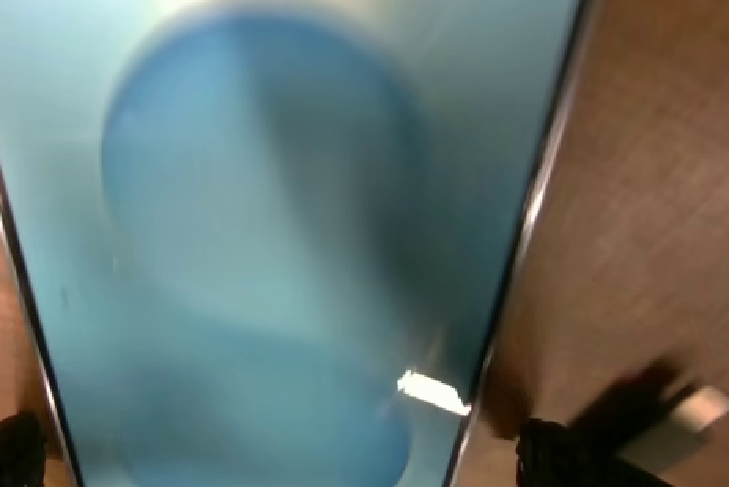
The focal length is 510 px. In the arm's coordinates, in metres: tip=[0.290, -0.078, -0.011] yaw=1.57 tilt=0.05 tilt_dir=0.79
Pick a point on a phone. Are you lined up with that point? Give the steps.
Phone: pixel (263, 144)
Going straight down, the gripper lands at: (285, 445)
Offset right in the picture ~ -0.003 m
Offset up in the picture ~ 0.057 m
Picture right, in the arm's axes = (cos(yaw), sin(yaw)) = (cos(1.57), sin(1.57)) = (0.001, 1.000)
Picture up, in the arm's axes = (-sin(yaw), cos(yaw)) = (-1.000, 0.001)
Move = offset right * picture right + offset up * picture up = -0.003 * (0.001, 1.000) + 0.057 * (-1.000, 0.001) = (-0.057, -0.003) m
Goal = tip + move = (0.290, -0.078) + (-0.057, -0.003) = (0.233, -0.081) m
Distance to move = sqrt((-0.057)**2 + (-0.003)**2) = 0.057 m
Lined up (within 0.02 m)? 0.057 >= 0.02, so no
